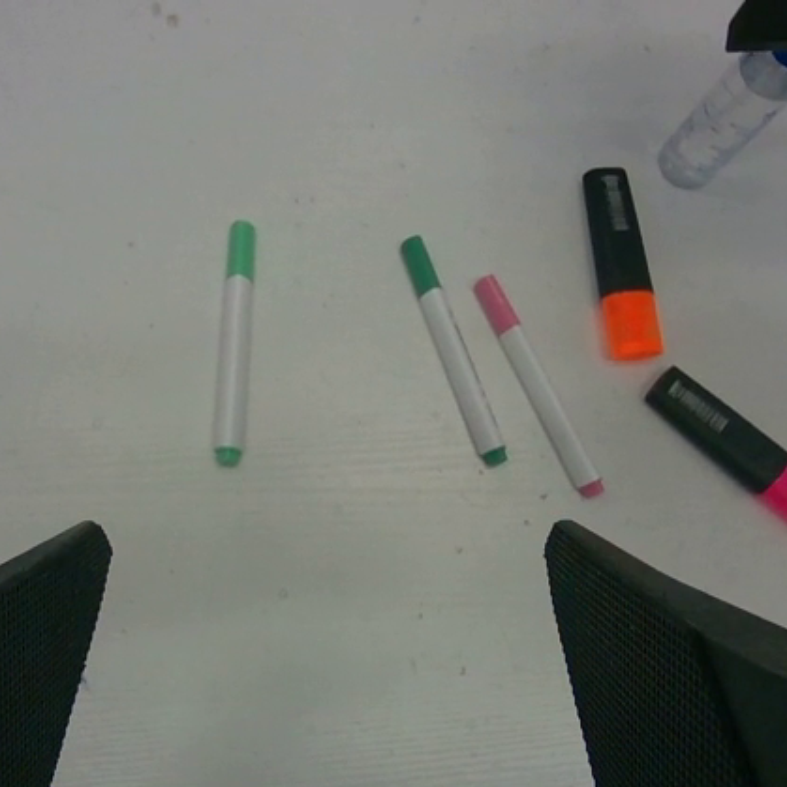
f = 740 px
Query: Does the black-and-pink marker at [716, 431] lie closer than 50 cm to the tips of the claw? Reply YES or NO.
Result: YES
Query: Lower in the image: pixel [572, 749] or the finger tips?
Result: pixel [572, 749]
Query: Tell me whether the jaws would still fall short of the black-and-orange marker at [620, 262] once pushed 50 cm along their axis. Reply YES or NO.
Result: NO
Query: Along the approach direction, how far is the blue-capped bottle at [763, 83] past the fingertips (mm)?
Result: approx. 255 mm
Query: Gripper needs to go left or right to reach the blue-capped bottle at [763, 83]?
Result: right
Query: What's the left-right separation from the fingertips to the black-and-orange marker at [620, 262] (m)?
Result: right 0.144 m
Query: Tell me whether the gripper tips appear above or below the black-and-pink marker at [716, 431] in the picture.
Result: below
